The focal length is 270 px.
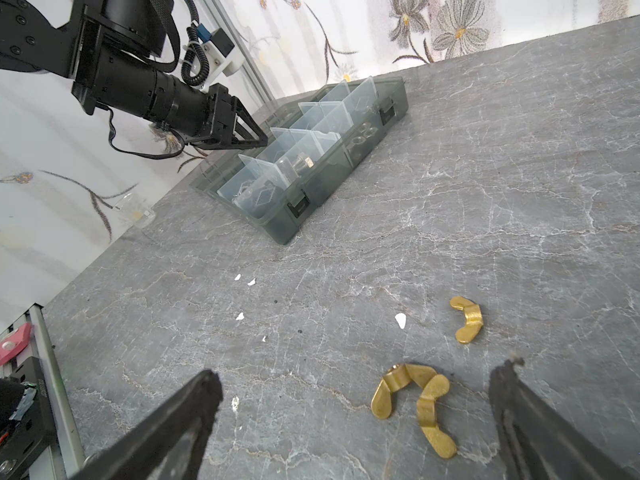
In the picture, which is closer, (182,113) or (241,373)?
(241,373)

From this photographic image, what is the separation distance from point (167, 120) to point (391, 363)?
0.346m

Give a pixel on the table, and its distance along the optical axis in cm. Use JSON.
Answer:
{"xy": [540, 209], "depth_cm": 21.6}

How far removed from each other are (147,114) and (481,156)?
0.381 meters

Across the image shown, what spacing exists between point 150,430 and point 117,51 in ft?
1.137

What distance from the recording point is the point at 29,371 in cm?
42.5

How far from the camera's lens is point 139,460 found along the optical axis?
7.4 cm

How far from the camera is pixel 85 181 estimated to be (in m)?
0.630

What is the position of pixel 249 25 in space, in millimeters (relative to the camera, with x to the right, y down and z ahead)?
(-186, -538, 736)

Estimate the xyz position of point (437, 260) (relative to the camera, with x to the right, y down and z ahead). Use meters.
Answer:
(0.106, 0.017, 0.234)

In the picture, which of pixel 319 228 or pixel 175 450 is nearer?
pixel 175 450

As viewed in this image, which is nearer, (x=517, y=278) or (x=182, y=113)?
(x=517, y=278)

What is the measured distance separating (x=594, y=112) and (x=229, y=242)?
0.471 metres

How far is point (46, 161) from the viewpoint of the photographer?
589mm

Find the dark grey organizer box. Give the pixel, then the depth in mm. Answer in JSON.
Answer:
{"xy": [286, 225], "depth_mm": 342}

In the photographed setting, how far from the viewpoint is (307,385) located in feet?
0.730

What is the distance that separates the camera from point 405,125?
1.329ft

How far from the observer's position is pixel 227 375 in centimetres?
26.9

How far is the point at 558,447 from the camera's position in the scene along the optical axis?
5.7 cm
